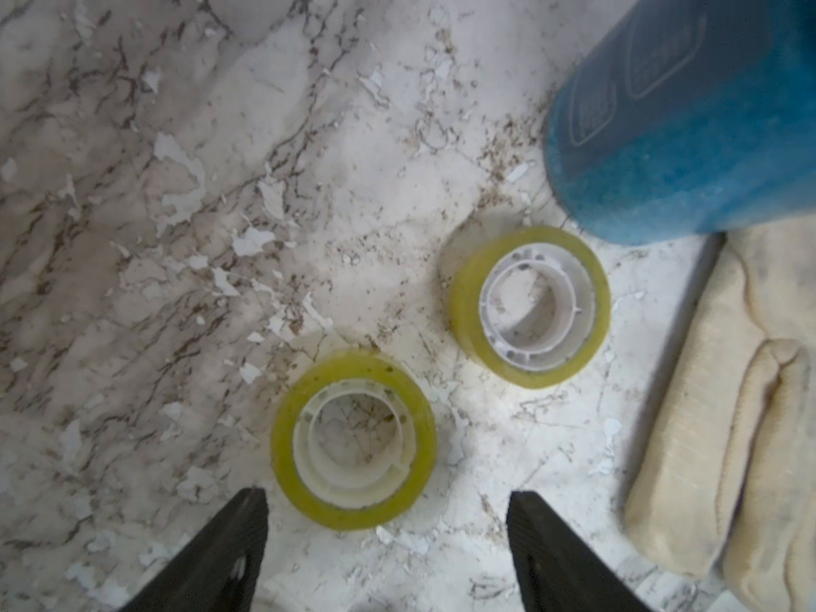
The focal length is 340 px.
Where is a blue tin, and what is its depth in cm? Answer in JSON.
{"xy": [709, 120], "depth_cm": 6.6}
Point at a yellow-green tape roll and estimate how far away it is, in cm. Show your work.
Position in the image: (349, 498)
Endpoints: (310, 369), (397, 515)
Size in pixels = √((397 − 310)² + (515 − 369)²) = 170 px
Real size ≈ 4.9 cm
Distance from the camera = focal length × real size ÷ size in pixels = 340 × 4.9 ÷ 170 = 9.8 cm
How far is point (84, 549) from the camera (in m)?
0.11
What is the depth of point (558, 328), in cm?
11.6
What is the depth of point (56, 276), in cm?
10.7
